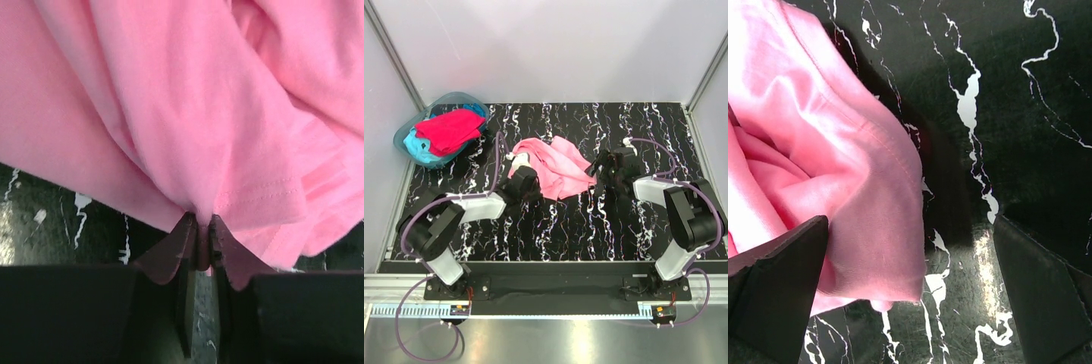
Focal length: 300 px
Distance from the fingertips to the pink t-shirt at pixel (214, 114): 5 cm.
